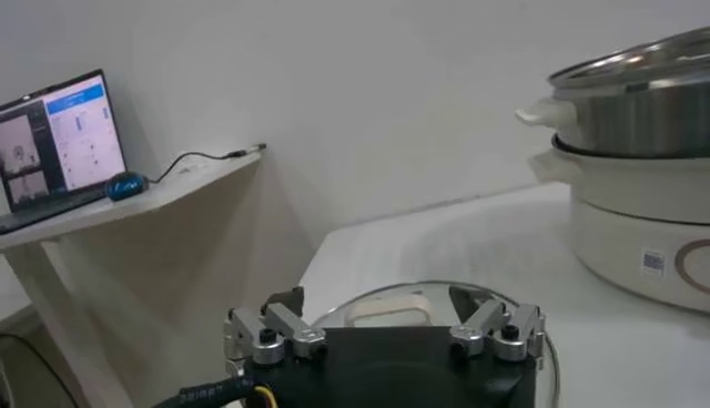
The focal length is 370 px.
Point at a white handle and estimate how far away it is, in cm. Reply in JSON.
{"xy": [550, 112], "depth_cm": 35.7}
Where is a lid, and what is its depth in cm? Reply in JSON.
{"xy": [417, 299], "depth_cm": 33.6}
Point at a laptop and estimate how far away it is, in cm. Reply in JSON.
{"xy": [60, 144], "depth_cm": 75.2}
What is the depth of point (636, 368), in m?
0.281
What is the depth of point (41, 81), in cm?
78.6
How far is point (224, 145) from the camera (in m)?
0.783
